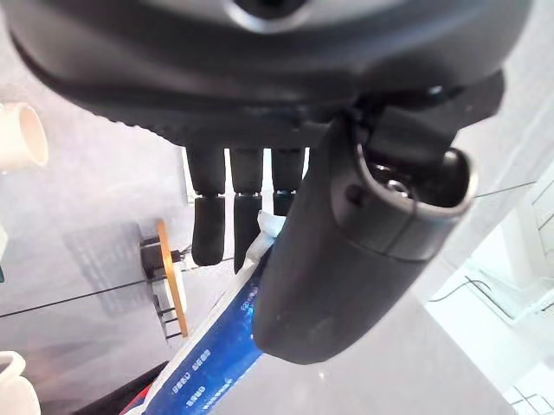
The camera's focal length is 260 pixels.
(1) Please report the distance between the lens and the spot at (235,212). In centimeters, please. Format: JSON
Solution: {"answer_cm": 15.3}
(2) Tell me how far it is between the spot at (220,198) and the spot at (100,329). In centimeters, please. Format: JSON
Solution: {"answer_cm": 68.7}
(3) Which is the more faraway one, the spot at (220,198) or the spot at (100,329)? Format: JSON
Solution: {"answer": "spot at (100,329)"}
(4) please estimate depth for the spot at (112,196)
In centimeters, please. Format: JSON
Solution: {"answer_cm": 44.6}
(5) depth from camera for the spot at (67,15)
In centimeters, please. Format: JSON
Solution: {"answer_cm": 3.8}
